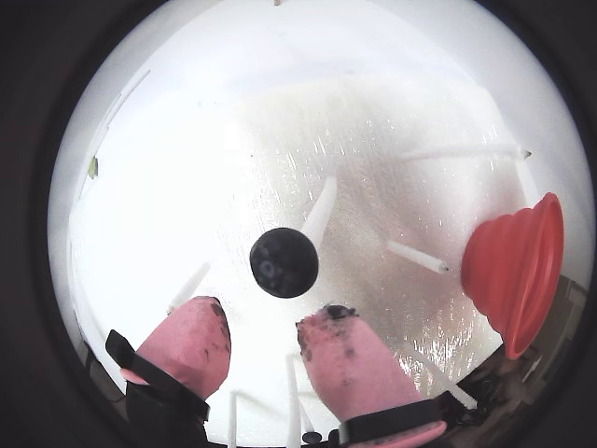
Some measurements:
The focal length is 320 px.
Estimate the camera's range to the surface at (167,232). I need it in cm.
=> 15.6cm.
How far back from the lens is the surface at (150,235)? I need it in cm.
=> 15.5cm.
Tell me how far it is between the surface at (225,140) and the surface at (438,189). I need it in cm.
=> 10.8cm.
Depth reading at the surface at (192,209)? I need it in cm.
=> 15.7cm.
